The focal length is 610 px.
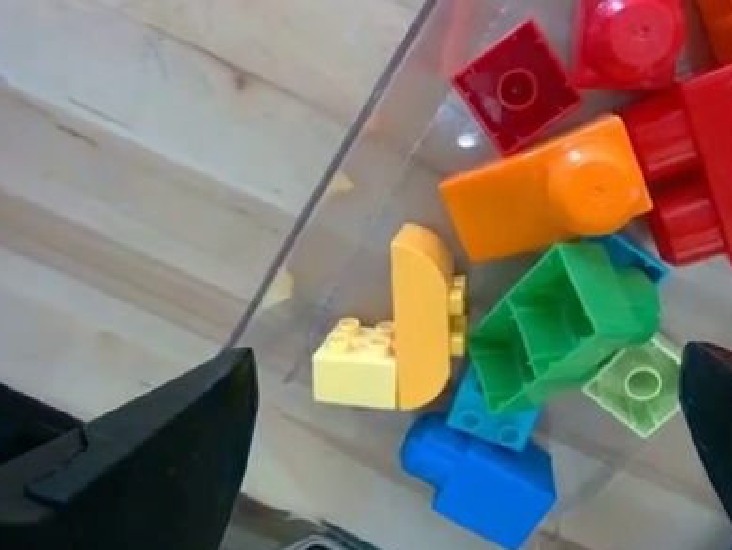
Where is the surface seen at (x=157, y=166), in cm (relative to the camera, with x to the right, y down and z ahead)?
(-8.5, -4.4, 26.2)

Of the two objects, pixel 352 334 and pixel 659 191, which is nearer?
pixel 659 191

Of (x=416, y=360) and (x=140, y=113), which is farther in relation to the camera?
(x=140, y=113)

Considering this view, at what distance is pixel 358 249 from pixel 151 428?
0.18 m

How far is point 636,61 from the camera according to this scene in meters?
0.17

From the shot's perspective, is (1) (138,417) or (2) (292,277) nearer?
(1) (138,417)

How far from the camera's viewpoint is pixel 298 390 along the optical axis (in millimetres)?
278

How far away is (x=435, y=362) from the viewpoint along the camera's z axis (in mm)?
220

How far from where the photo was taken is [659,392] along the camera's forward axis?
8.37 inches

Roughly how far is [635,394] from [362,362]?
3.93 inches

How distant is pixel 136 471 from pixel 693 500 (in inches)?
10.06

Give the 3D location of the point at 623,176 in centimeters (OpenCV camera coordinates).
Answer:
(7.2, -2.8, 16.5)

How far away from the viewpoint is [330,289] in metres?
0.26

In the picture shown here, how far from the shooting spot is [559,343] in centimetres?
19.3

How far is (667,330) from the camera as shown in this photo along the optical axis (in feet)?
0.76

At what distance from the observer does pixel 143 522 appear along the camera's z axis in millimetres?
73

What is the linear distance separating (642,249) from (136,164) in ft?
0.67
